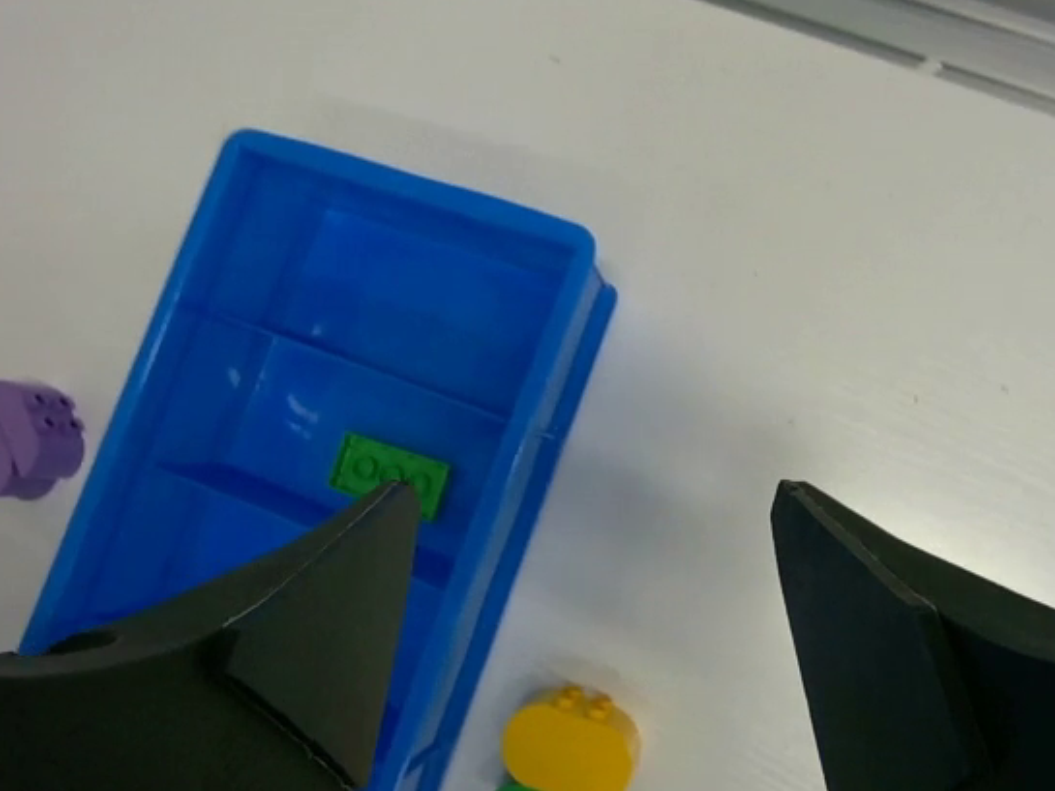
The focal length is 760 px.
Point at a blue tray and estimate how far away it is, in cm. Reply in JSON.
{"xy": [349, 294], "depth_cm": 43.5}
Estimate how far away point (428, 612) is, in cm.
39.8
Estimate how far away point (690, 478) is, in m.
0.390
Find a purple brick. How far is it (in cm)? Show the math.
Position in the image: (43, 434)
Opposite edges: (24, 383), (59, 475)
Apparent size = sqrt((59 - 24)^2 + (475 - 383)^2) = 98 px
Real size: about 5.7 cm
Depth = focal length * real size / apparent size = 760 * 5.7 / 98 = 44.2 cm
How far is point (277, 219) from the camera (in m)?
0.410
